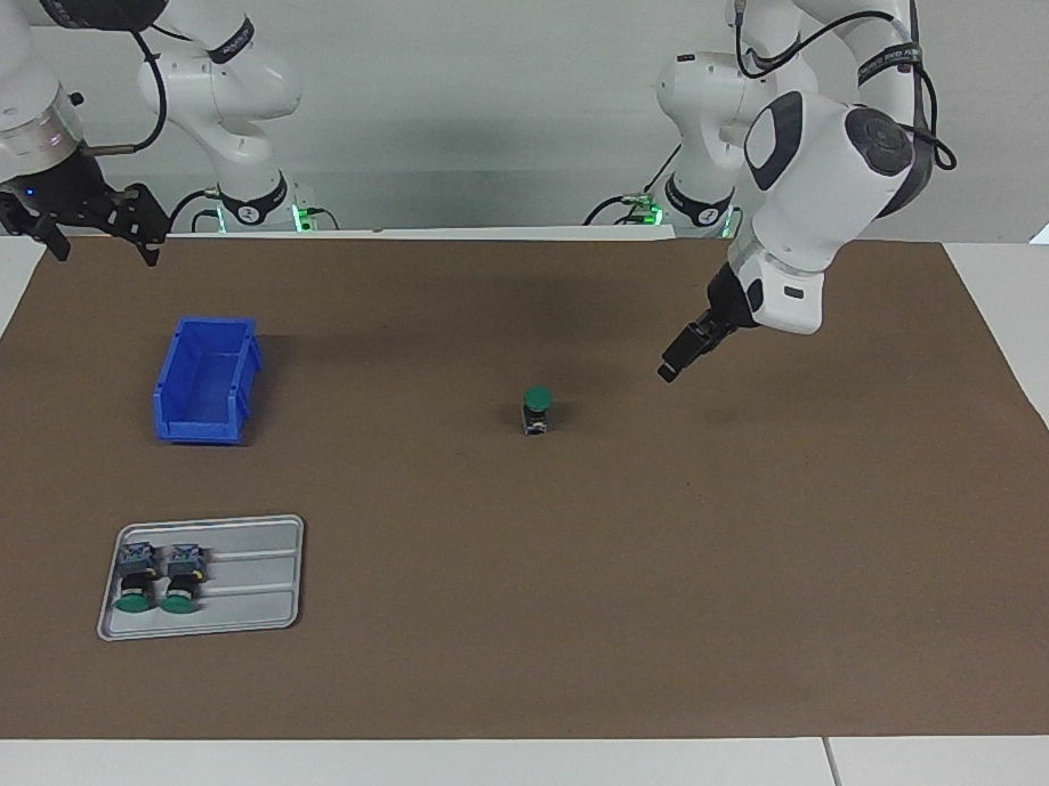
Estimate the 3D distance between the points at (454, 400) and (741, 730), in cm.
55.2
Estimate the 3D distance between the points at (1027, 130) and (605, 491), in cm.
174.9
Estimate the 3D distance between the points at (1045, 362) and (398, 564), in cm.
106.2
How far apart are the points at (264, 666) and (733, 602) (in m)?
0.576
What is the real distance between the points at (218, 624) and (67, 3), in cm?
66.3
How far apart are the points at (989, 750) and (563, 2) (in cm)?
148.9
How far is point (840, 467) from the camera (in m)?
0.991
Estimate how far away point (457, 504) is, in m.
0.949
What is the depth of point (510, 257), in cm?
122.3
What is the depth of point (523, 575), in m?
0.895
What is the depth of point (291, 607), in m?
0.859
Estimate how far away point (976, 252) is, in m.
1.254
